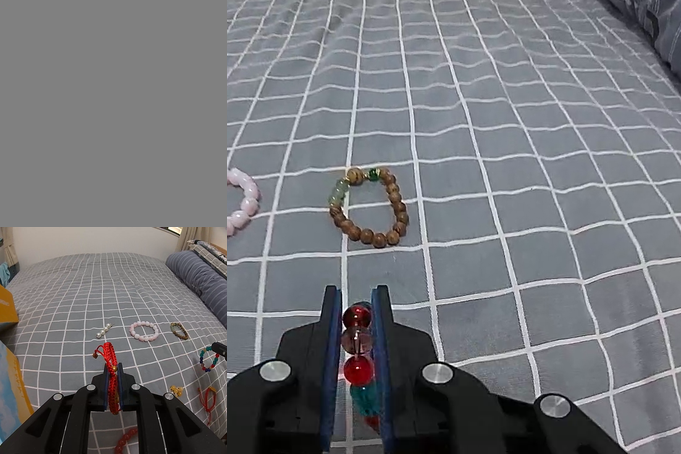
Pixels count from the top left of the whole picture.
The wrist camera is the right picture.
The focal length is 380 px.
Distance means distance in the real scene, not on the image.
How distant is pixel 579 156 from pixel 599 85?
0.143 metres

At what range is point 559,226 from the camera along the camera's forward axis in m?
0.255

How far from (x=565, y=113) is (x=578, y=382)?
0.803ft

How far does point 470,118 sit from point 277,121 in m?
0.168

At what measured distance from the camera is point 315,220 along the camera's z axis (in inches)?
9.21

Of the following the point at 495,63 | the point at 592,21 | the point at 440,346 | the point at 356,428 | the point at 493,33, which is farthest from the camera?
the point at 592,21

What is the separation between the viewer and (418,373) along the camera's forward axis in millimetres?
75

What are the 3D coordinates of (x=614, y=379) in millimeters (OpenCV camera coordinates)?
(100, 89, 200)

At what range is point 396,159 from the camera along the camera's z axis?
0.912 feet

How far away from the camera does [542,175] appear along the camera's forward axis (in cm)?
28.4

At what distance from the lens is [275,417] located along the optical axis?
0.197 feet

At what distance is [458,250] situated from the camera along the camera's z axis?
23.5 centimetres

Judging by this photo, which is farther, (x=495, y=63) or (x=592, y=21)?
(x=592, y=21)

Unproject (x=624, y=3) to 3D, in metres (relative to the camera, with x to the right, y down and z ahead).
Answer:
(0.314, -0.359, 0.519)

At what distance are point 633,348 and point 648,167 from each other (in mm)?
163

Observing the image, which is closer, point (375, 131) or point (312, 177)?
point (312, 177)

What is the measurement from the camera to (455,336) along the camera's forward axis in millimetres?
204

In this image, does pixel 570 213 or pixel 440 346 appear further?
pixel 570 213

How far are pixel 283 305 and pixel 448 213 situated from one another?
11.9 centimetres

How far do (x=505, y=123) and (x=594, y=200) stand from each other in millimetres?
104

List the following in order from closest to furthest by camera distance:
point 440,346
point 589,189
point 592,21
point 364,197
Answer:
point 440,346, point 364,197, point 589,189, point 592,21

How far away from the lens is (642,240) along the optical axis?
25.1cm

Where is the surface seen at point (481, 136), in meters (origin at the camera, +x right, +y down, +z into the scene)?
(0.024, -0.073, 0.305)
